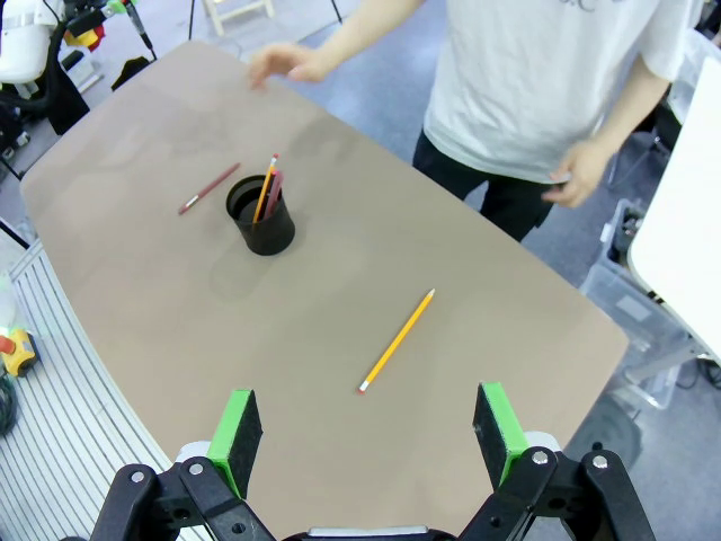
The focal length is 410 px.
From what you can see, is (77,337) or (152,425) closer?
(152,425)

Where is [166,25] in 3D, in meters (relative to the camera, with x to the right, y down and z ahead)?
(-1.551, -2.017, 2.544)

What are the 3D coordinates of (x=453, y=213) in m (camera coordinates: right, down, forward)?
(0.147, -0.105, 0.638)

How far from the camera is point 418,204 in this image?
0.65 meters

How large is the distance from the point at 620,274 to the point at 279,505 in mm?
1517

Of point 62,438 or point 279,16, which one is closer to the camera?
point 62,438

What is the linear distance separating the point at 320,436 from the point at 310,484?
6.6cm

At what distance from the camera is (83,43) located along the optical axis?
1298 mm

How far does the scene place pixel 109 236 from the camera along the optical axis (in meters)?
0.66

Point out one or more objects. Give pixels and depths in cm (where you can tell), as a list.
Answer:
- slim dark-red pen (208,189): 68.1 cm
- black mesh pen holder (263,220)
- yellow pencil (398,339): 55.5 cm

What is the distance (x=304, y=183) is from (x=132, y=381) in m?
0.43

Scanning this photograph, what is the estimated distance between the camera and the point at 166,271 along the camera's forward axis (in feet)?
2.04

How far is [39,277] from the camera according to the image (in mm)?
784

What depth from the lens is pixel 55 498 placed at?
58.6 cm

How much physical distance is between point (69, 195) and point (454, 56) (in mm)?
810

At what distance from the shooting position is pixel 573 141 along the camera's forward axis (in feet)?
2.08

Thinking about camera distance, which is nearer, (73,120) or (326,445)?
(326,445)

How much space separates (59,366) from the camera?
2.278ft
